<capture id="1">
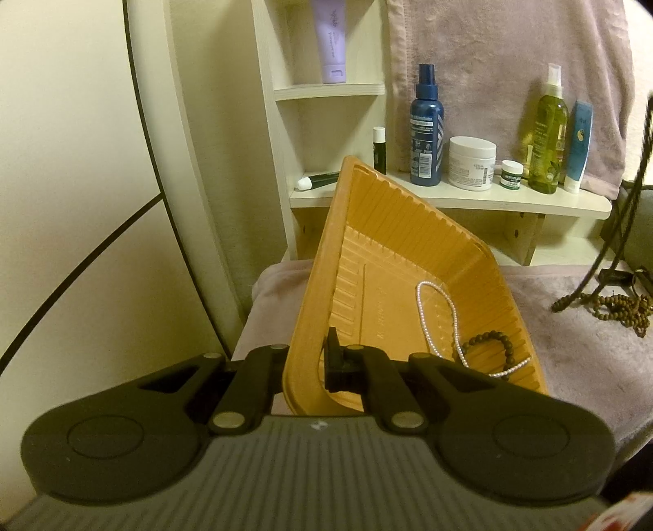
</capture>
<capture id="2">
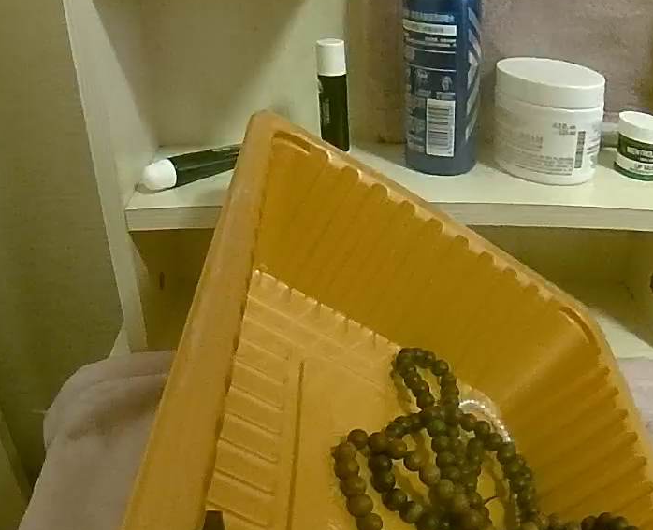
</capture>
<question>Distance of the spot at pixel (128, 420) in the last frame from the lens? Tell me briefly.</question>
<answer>Roughly 33.9 cm.</answer>
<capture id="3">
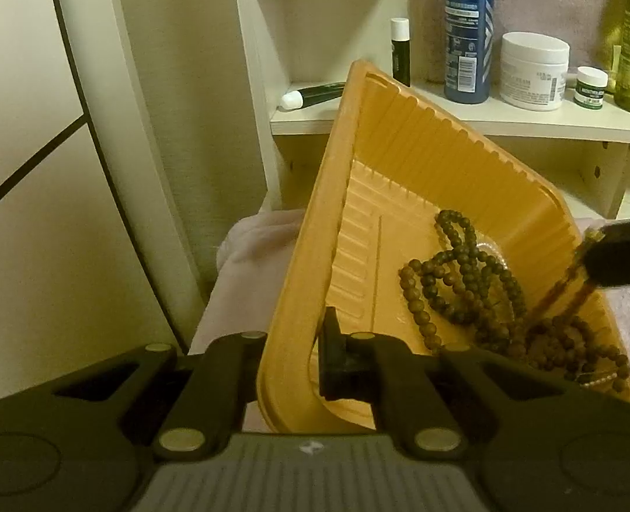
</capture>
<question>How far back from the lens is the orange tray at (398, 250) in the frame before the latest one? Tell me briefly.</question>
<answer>Close to 33.0 cm.</answer>
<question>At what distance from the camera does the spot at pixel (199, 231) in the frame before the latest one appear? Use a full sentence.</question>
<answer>The camera is 38.6 cm from the spot at pixel (199, 231) in the frame before the latest one.</answer>
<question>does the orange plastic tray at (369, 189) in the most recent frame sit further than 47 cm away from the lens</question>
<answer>no</answer>
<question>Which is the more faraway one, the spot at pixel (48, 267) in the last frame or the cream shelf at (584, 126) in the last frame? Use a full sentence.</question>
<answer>The spot at pixel (48, 267) in the last frame is more distant.</answer>
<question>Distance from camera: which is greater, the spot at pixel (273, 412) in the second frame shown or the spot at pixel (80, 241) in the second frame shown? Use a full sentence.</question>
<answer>The spot at pixel (80, 241) in the second frame shown is further.</answer>
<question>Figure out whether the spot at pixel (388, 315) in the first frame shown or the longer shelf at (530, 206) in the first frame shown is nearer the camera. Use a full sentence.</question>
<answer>The spot at pixel (388, 315) in the first frame shown is nearer the lens.</answer>
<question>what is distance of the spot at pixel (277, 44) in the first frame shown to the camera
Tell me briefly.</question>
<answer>Close to 28.3 cm.</answer>
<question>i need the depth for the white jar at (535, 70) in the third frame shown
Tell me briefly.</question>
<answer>Close to 30.2 cm.</answer>
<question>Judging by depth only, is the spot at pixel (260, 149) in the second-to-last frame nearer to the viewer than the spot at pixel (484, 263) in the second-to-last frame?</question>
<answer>yes</answer>
